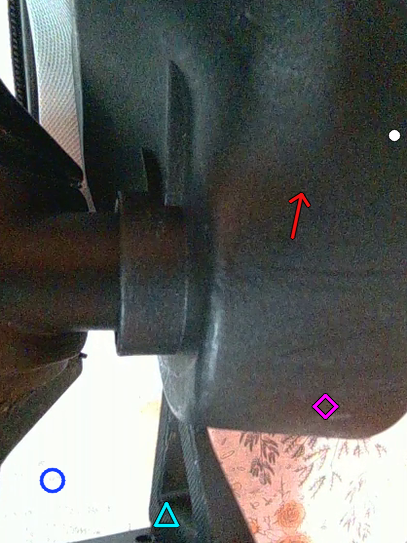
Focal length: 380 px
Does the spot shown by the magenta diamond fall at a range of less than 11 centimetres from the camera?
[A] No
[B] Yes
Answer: B
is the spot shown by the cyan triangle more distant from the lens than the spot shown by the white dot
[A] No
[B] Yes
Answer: B
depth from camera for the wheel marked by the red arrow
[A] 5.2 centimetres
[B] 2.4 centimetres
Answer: A
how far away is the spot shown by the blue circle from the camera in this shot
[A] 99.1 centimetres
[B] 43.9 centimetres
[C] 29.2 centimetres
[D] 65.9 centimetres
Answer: C
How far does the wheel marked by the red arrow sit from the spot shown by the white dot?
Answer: 1.4 centimetres
